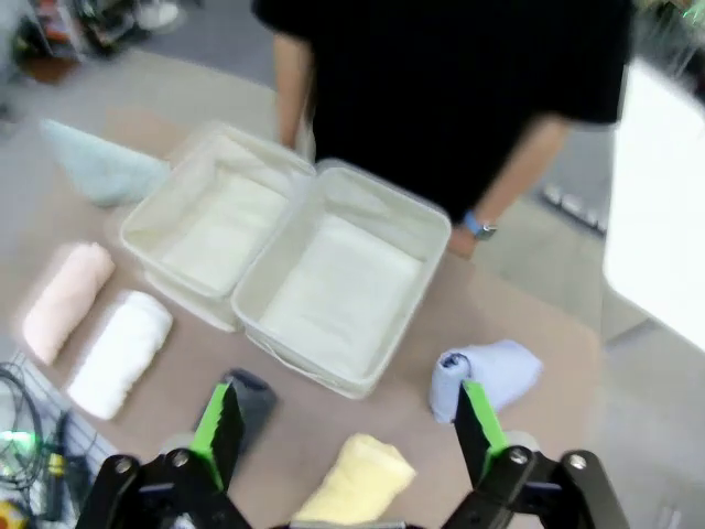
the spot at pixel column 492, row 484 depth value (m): 0.088
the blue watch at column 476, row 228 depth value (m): 0.683
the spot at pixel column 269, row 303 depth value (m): 0.622
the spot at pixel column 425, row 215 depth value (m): 0.575
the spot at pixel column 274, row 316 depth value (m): 0.619
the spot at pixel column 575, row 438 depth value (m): 0.508
